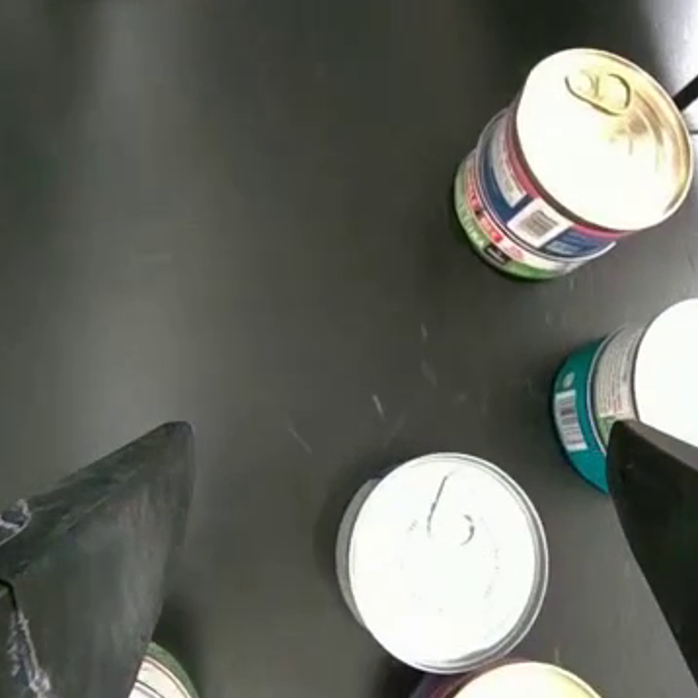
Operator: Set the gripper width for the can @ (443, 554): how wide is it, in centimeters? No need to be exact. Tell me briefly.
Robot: To fit around the can @ (443, 554), the fingers should spread 9 cm.
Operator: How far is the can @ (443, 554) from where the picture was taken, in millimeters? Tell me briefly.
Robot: The depth of the can @ (443, 554) is 259 mm.
